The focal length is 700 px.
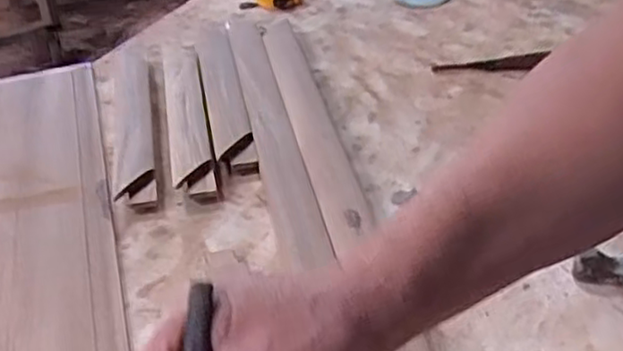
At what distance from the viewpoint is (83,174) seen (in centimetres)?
77.5

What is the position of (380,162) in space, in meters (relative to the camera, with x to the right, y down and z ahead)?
(0.077, -0.015, 0.805)

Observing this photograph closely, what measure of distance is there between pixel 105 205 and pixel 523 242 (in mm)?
523

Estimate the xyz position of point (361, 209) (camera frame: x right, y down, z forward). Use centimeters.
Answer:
(4.8, 3.3, 70.3)

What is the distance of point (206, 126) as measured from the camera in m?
0.815

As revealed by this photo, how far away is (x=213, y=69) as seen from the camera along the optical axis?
919 millimetres

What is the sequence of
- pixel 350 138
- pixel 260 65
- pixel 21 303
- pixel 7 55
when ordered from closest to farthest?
pixel 21 303 < pixel 350 138 < pixel 260 65 < pixel 7 55

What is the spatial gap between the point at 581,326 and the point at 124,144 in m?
0.515

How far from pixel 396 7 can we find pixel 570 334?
0.643 m

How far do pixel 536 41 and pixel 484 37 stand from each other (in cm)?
7.1

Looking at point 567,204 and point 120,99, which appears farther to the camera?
point 120,99

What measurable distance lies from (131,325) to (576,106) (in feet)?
1.411

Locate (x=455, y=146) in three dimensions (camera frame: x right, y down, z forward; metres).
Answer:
(0.155, -0.032, 0.790)

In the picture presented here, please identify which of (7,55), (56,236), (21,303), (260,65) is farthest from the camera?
(7,55)

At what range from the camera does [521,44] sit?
99.4 cm

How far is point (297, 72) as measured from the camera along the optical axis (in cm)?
95.0

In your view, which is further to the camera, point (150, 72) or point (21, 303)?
point (150, 72)

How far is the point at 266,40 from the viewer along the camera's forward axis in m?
1.001

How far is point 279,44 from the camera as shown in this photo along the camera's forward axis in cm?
99.6

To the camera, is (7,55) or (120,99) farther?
(7,55)

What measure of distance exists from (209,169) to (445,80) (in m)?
0.354

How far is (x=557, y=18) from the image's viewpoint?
1.032 metres

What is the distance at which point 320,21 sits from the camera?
1.085 meters
